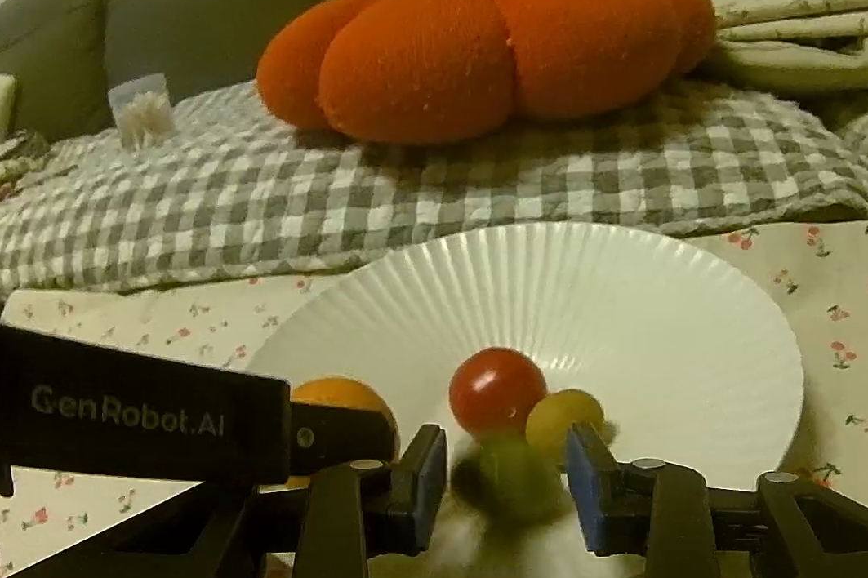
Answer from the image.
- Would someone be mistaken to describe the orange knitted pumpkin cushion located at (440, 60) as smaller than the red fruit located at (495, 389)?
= yes
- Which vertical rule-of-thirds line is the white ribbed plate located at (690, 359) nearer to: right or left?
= right
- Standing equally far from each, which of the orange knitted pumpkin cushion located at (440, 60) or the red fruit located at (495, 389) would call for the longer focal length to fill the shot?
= the red fruit
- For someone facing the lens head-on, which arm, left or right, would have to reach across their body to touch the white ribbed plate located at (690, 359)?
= right
